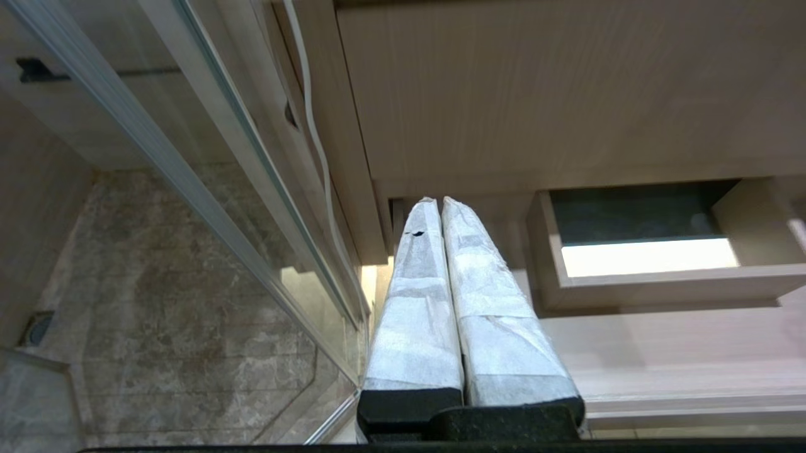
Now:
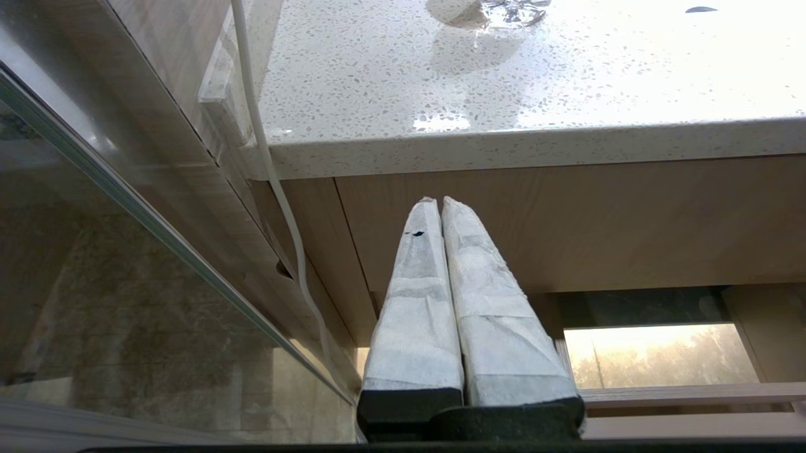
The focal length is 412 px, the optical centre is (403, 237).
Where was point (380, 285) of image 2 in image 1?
[380, 174]
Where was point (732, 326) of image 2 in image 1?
[724, 242]
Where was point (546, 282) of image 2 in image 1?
[540, 176]
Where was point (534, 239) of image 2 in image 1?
[522, 105]
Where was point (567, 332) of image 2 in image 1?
[563, 249]
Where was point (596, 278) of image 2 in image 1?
[585, 167]
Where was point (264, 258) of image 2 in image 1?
[274, 97]
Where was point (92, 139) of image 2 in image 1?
out of view
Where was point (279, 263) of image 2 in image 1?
[287, 106]
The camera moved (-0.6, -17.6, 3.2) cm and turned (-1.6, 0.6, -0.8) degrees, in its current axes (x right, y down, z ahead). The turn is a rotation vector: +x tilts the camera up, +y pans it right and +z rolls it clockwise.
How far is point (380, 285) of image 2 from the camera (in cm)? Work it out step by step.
Match in image 1: (380, 174)
Lens distortion: small
Without the rotation = (380, 174) rotated by (1.6, -0.6, 0.8) degrees = (377, 162)
Disparity in y = 162 - 285 = -123 px
Pixels from centre = 162 - 237 = -75 px
Depth = (focal length * move down - pixels from centre * move ahead) / disparity = (412 * (-17.6) - (-75) * 3.2) / (-123) = (-7251.2 - (-240)) / (-123) = -7011.2 / (-123) = 57.0 cm
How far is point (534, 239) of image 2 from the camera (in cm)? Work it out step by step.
Match in image 1: (522, 105)
Lens distortion: small
Without the rotation = (522, 105) rotated by (1.6, -0.6, 0.8) degrees = (520, 94)
Disparity in y = 94 - 239 = -145 px
Pixels from centre = 94 - 237 = -143 px
Depth = (focal length * move down - pixels from centre * move ahead) / disparity = (412 * (-17.6) - (-143) * 3.2) / (-145) = (-7251.2 - (-457.6)) / (-145) = -6793.6 / (-145) = 46.9 cm
